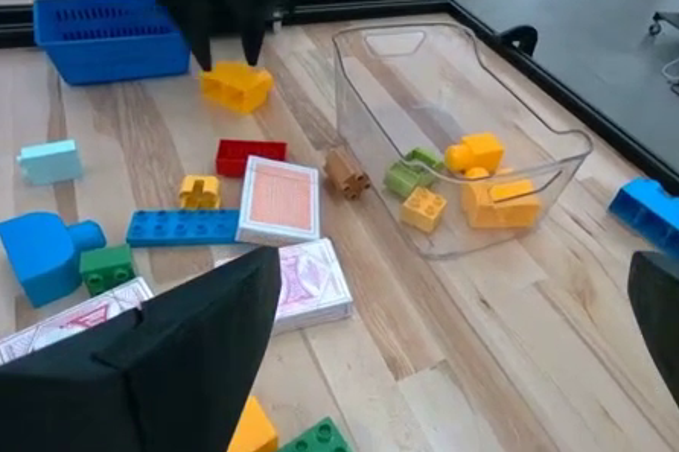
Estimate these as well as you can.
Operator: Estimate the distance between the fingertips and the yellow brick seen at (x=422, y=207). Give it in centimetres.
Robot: 31.4 centimetres
